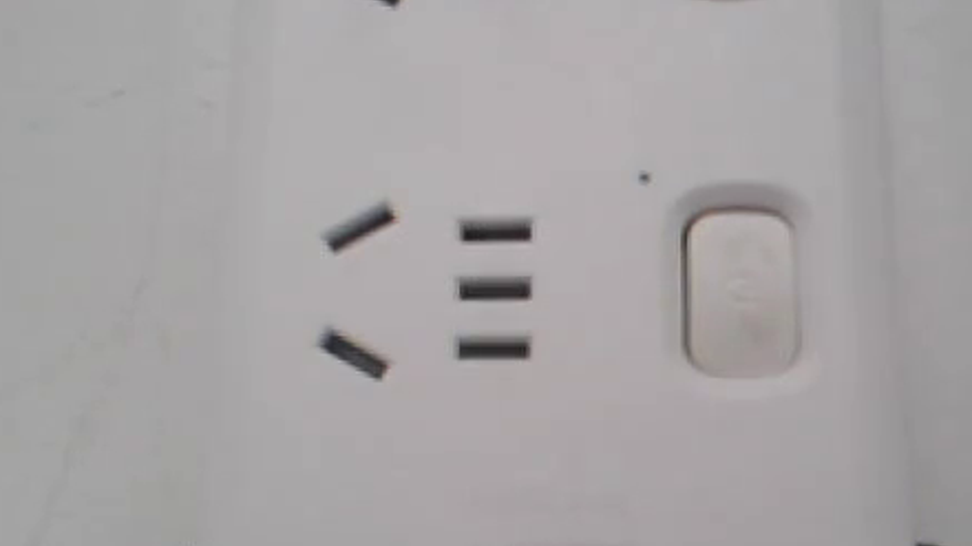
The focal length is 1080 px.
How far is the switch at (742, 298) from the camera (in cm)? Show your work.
Real span ≈ 1.7 cm
Endpoints: (742, 211), (742, 376)
Span in the image = 376 − 211 = 165 px
Distance = focal length × real span ÷ span in the image = 1080 × 1.7 ÷ 165 = 11.1 cm
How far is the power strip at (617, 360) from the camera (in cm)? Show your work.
Real span ≈ 6.8 cm
Endpoints: (222, 360), (889, 360)
Span in the image = 889 − 222 = 667 px
Distance = focal length × real span ÷ span in the image = 1080 × 6.8 ÷ 667 = 11.0 cm
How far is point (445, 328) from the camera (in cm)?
11.1
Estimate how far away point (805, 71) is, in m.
0.115
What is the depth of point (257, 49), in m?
0.123
